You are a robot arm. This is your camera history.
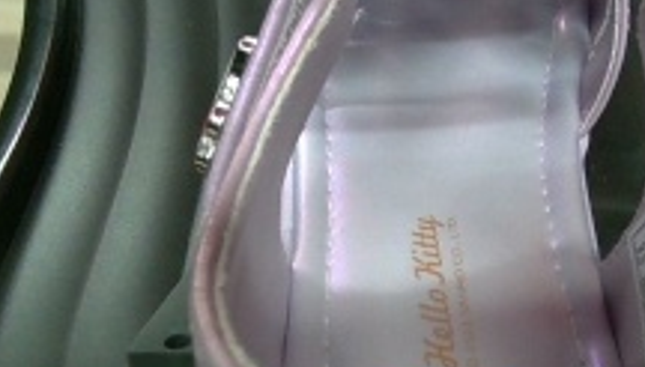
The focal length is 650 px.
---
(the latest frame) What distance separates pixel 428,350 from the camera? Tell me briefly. Estimated at 0.089 metres.
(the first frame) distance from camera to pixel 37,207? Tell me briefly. About 0.155 metres.
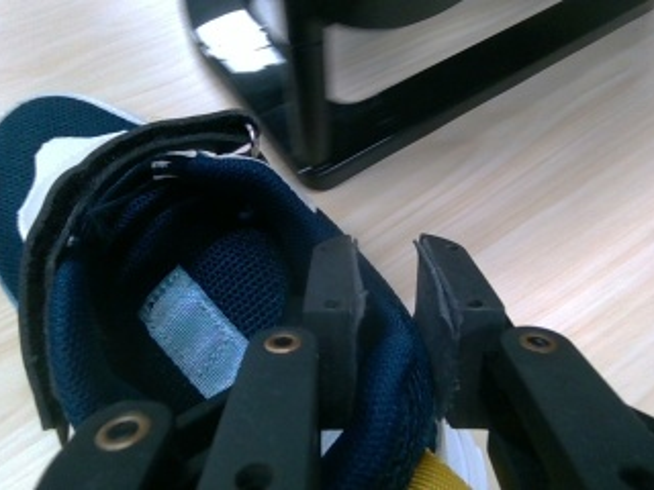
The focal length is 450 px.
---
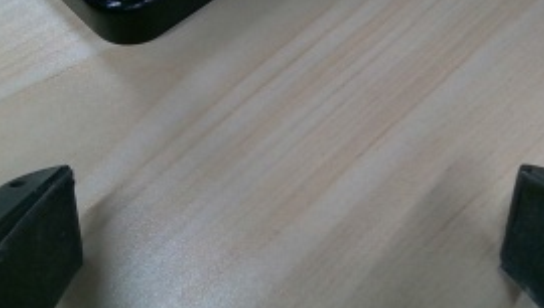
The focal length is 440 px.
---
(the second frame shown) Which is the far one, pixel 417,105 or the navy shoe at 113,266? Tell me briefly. Pixel 417,105 is further away.
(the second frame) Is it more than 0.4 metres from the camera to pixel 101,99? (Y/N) N
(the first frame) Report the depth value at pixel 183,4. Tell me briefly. About 0.201 metres from the camera.
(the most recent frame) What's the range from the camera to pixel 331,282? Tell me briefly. 0.096 metres or so.
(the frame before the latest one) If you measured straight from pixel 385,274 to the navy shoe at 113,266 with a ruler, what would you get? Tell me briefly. About 0.106 metres apart.
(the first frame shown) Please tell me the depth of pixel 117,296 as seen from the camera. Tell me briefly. 0.143 metres.
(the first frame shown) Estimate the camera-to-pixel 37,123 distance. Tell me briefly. It's 0.163 metres away.
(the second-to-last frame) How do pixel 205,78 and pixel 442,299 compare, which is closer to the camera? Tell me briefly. Pretty sure it's pixel 442,299.
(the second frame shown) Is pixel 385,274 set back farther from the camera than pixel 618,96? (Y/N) N
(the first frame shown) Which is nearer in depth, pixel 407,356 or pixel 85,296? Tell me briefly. The nearer one is pixel 407,356.
